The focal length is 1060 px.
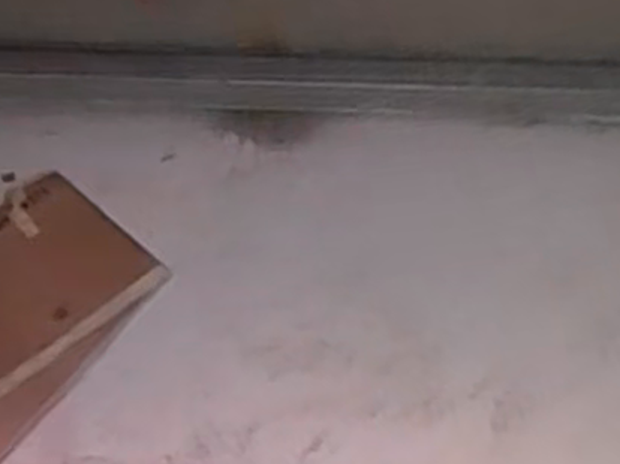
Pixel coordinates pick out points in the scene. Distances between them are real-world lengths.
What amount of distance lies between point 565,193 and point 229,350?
609mm

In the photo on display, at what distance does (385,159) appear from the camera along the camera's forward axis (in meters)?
1.76

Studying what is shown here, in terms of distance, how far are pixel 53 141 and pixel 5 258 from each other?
23.5 cm

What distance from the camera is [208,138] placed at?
1.75 metres

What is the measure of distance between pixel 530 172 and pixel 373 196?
0.26m

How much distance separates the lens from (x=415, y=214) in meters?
1.72

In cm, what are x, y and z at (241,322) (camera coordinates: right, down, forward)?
(-10.4, 13.8, 160.5)

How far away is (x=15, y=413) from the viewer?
59.96 inches

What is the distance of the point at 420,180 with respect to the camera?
175.3 centimetres

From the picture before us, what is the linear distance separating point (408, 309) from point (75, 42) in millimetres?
646

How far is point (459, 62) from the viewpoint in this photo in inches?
67.14

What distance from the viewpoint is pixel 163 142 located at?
174.6 centimetres

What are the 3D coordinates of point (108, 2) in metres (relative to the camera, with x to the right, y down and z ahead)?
(-0.288, -0.328, 1.517)

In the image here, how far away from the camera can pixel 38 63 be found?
1629mm

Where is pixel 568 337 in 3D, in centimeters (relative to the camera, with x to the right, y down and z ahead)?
(39.0, 16.1, 162.8)

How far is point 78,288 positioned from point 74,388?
164mm

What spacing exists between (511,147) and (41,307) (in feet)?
2.65

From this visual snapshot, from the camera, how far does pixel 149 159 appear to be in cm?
175.1
